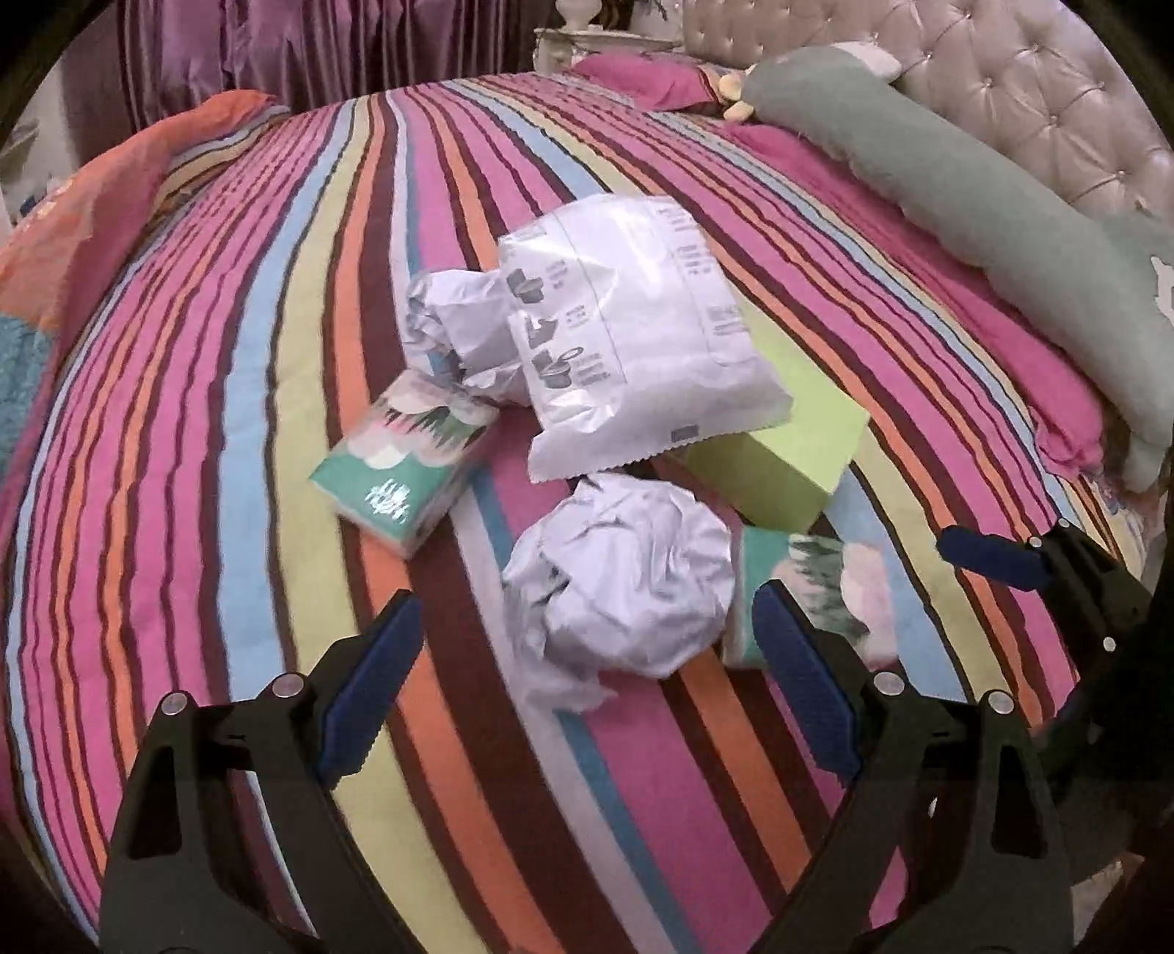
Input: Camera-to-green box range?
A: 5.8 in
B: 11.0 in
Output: A
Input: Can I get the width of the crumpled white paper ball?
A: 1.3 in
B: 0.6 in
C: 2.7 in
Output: C
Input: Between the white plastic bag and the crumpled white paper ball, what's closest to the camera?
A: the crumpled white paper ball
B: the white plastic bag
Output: A
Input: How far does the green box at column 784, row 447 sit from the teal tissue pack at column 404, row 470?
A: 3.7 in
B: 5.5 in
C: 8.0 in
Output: B
